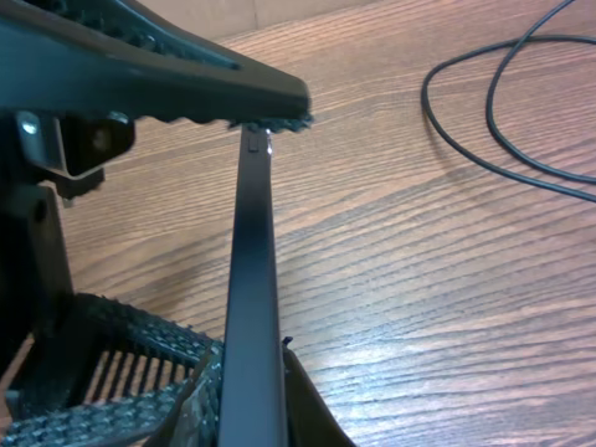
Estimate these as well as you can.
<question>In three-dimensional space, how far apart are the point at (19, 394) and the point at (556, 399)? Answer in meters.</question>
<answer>Around 0.273 m</answer>
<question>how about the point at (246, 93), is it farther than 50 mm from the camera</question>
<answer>Yes</answer>
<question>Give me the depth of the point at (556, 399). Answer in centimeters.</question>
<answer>Around 24.7 cm</answer>
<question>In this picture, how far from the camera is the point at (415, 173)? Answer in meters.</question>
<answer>Around 0.338 m</answer>
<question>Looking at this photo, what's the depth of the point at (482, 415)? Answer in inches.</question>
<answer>Around 9.6 in</answer>
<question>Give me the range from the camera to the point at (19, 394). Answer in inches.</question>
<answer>Around 4.6 in</answer>
